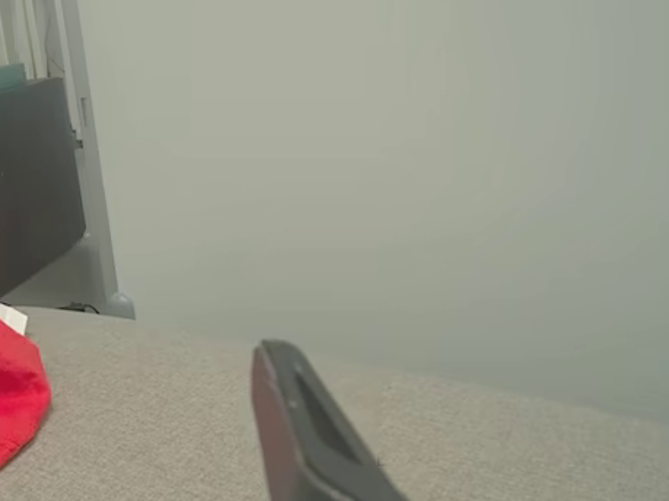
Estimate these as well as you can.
**Question:** How far away from the viewer does point [67, 364] sit in inches? No need to be exact.
**Answer:** 18

**Question:** Of the two, point [330, 492] and point [579, 233], which one is farther back?
**Answer:** point [579, 233]

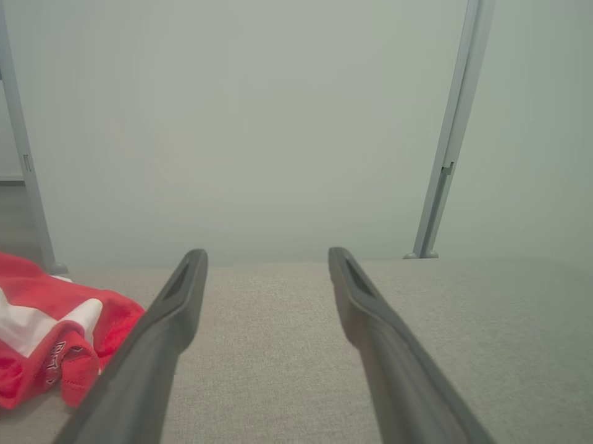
**Question:** How far away from the viewer does point [461, 272] sit in inches? No need to be exact.
**Answer:** 20

**Question:** Of the two, point [349, 292] and point [271, 295], which one is farther back?
**Answer:** point [271, 295]

